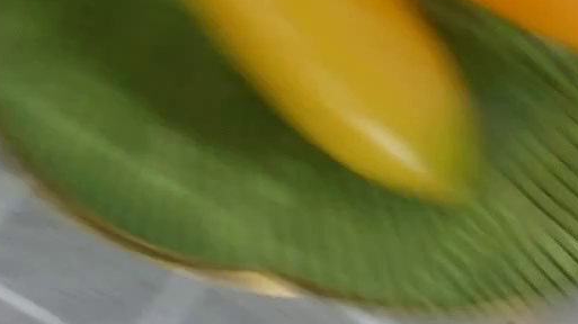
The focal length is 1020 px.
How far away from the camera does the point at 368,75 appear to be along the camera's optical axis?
0.589 ft

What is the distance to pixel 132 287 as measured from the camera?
23.7cm

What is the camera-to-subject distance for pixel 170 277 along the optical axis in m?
0.239

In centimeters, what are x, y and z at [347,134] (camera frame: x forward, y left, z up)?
(18.3, -1.1, 0.5)

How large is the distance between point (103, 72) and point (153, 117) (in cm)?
1.3

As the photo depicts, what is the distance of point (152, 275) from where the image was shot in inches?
9.36

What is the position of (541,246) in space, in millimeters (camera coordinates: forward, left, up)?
(203, -50, -17)

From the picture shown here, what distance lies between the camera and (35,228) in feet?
0.759

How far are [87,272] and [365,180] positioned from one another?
2.98 inches

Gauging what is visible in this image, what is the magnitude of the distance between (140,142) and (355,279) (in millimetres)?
50

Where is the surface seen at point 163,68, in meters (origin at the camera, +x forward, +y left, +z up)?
(0.200, 0.024, 0.018)

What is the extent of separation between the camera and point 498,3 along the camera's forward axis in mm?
177

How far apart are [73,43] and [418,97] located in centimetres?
6.8

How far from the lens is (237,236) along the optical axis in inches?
7.85

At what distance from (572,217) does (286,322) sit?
2.99 inches

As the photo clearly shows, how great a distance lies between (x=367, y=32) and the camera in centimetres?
17.8

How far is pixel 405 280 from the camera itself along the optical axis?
0.201 m

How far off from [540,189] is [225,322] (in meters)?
0.083
